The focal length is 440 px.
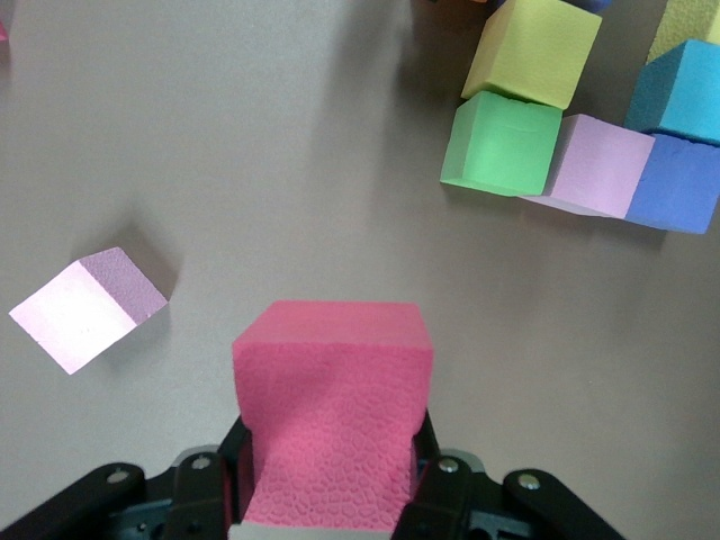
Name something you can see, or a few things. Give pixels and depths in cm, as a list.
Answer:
- red cube (334, 412): 13.1 cm

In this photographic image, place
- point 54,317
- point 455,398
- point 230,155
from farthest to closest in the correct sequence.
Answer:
point 455,398, point 230,155, point 54,317

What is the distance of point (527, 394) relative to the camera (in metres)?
0.40

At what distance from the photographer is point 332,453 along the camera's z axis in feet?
0.44

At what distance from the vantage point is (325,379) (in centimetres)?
12.9

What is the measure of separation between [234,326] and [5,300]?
186 mm

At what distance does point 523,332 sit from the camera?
39.1 cm

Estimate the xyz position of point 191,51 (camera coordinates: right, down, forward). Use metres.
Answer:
(-0.129, -0.168, 0.325)

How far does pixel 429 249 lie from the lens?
14.57 inches

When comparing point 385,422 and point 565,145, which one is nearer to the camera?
point 385,422

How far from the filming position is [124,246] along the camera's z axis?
0.35 metres

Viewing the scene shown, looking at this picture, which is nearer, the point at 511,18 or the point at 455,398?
the point at 511,18

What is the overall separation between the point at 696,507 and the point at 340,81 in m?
0.54

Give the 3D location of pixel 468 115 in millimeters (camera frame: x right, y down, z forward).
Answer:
(76, -115, 312)

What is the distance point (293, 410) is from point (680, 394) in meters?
0.44

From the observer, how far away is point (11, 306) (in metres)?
0.35

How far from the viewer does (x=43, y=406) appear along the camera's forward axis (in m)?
0.37

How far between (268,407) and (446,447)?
322 mm
